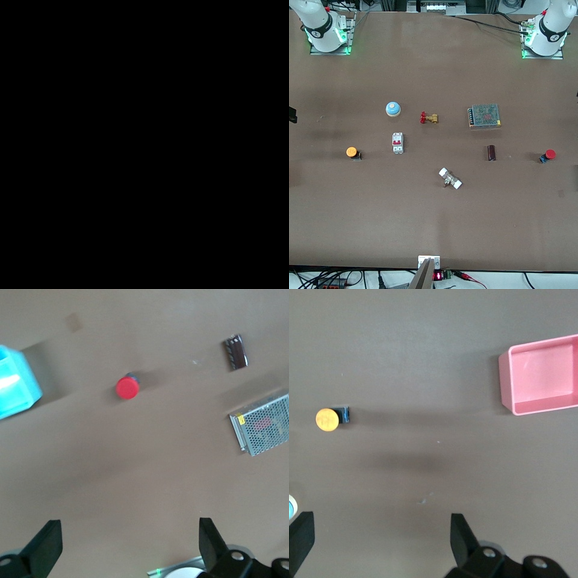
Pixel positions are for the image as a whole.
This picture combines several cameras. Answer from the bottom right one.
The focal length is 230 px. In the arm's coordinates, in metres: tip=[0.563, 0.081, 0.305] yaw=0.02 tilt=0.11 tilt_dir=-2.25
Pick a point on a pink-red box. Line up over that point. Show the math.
Pink-red box: pixel (545, 372)
Where the gripper would land: (404, 432)
Error right in the picture ~ 0.259 m
Error up in the picture ~ 0.113 m
Picture right, in the arm's axes = (cos(yaw), sin(yaw)) = (cos(0.02), sin(0.02)) = (1.000, 0.020)
Picture up, in the arm's axes = (-sin(yaw), cos(yaw)) = (-0.020, 1.000)
Move = error right * picture right + error up * picture up = 0.259 * (1.000, 0.020) + 0.113 * (-0.020, 1.000) = (0.257, 0.118) m
Target = tip + move = (0.563, 0.081) + (0.257, 0.118) = (0.820, 0.199) m
Distance to move = sqrt(0.257**2 + 0.118**2) = 0.283 m
Already lined up (within 0.02 m)? 0.283 >= 0.02, so no
